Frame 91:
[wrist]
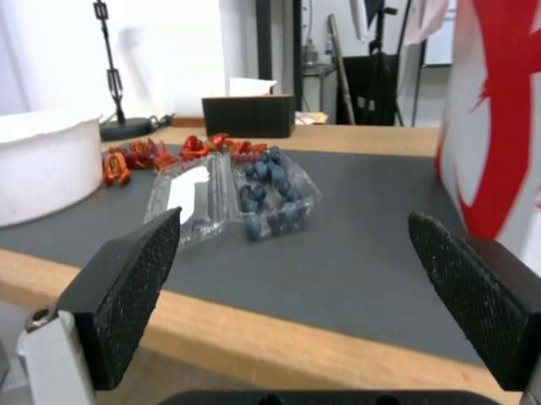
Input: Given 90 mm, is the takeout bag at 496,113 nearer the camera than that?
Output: No.
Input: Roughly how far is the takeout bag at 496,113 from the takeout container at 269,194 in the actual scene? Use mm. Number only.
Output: 250
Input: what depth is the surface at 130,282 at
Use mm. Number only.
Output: 81
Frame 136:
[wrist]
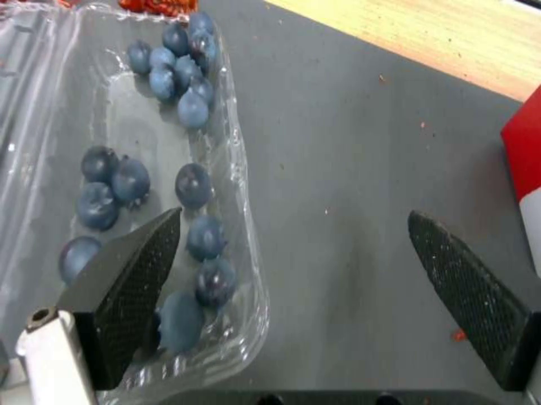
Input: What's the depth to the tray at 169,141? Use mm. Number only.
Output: 186
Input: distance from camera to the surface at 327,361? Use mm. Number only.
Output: 134
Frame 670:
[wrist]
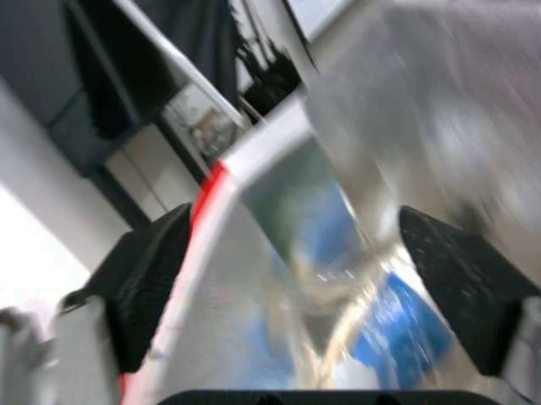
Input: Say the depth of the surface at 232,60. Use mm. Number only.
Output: 1107
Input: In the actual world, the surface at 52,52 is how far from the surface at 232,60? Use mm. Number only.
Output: 612
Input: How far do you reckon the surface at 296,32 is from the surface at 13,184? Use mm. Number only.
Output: 1838
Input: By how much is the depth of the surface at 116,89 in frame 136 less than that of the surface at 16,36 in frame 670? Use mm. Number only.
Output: 399
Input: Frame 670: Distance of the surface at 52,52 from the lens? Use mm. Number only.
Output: 644
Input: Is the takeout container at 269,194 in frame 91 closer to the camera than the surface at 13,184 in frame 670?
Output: Yes.
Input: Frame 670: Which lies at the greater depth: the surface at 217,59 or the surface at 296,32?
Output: surface at 296,32
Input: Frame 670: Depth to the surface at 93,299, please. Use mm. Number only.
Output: 74
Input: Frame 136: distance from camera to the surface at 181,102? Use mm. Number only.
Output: 181
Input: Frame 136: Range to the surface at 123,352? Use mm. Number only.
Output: 79
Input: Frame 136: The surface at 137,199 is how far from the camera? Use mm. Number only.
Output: 158
